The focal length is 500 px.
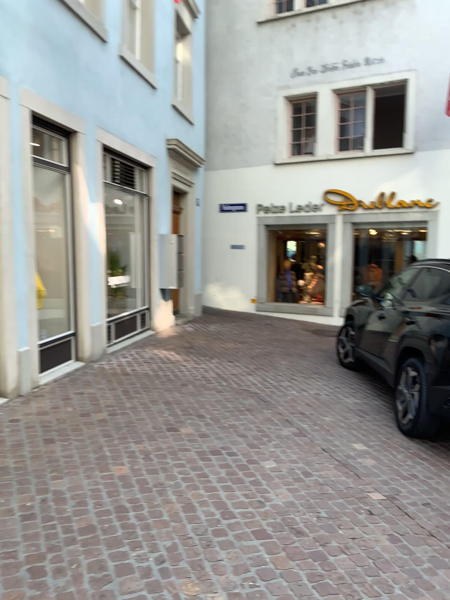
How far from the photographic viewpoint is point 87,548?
2.37 meters

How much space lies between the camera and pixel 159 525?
2.62 meters

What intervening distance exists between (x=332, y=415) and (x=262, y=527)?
2.21 metres

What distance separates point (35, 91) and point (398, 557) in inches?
185

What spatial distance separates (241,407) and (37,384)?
197 centimetres

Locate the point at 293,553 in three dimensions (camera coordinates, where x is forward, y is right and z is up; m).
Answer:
(2.48, 0.33, -1.27)

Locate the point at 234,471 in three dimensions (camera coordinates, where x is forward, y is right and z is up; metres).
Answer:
(3.34, 0.06, -1.16)

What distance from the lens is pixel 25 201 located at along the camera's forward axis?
4.50m

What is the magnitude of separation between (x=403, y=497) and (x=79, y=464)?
210 cm

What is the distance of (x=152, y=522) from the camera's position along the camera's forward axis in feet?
8.63

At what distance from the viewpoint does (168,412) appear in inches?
173

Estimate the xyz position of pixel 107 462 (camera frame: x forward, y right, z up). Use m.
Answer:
(3.30, -0.78, -1.08)

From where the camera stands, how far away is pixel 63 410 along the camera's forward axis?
4.20m

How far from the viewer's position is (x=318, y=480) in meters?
3.33

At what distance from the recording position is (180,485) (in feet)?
10.1

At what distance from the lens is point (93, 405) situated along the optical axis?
172 inches
